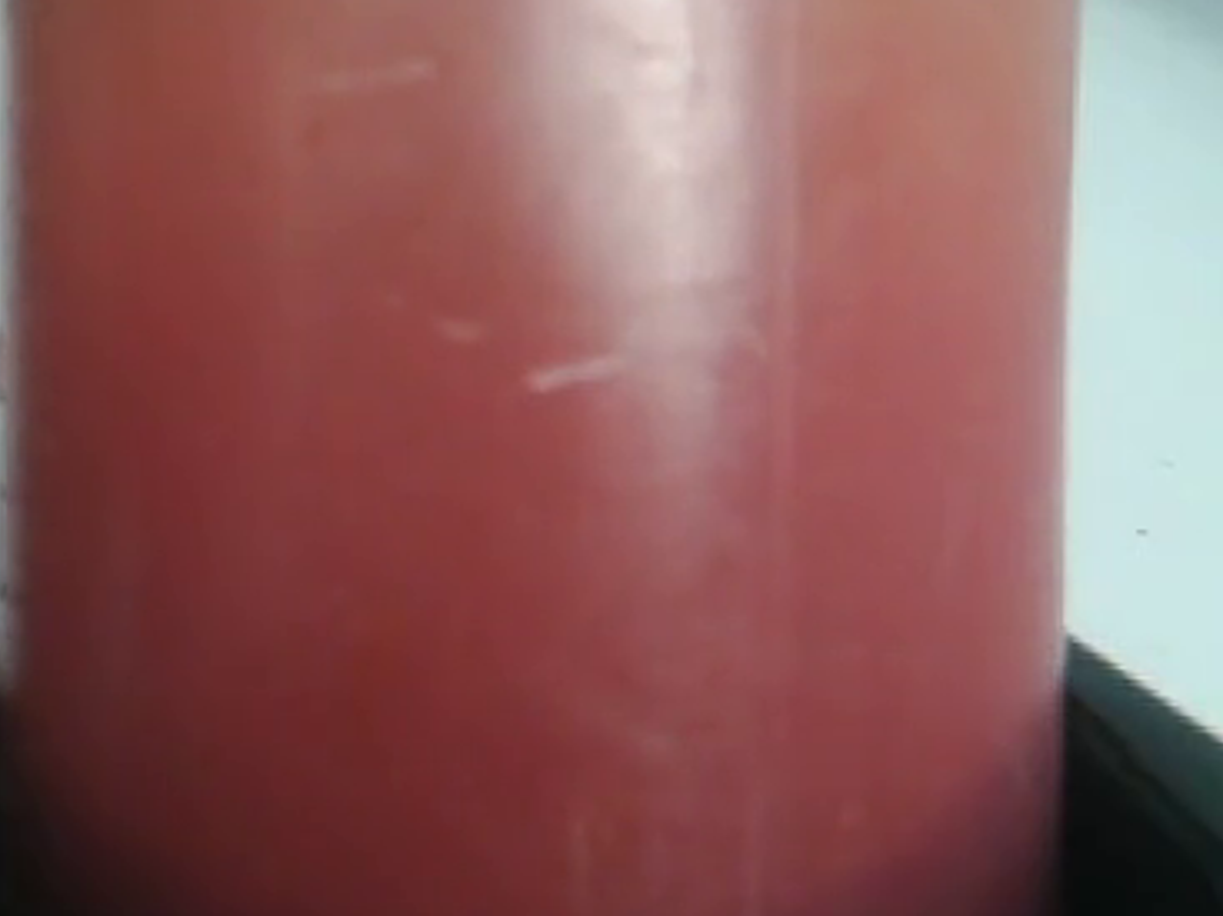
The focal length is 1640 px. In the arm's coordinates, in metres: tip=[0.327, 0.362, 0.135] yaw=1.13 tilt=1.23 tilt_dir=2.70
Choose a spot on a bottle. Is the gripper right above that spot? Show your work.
Bottle: at (538, 391)
Going straight down, the gripper lands at: (506, 817)
Offset right in the image ~ 0.000 m
Offset up in the image ~ -0.008 m, after correcting for the viewing angle (in raw pixels, the point is above the landing spot)
Image right, in the arm's axes = (cos(yaw), sin(yaw)) = (cos(1.13), sin(1.13)) = (0.427, 0.904)
Image up, in the arm's axes = (-sin(yaw), cos(yaw)) = (-0.904, 0.427)
Move = offset right * image right + offset up * image up = 0.000 * (0.427, 0.904) + (-0.008) * (-0.904, 0.427) = (0.007, -0.003) m
Target = tip + move = (0.327, 0.362) + (0.007, -0.003) = (0.334, 0.359) m
Distance to move = sqrt(0.007**2 + (-0.003)**2) = 0.008 m
Lined up (within 0.02 m)? 0.008 < 0.02, so yes
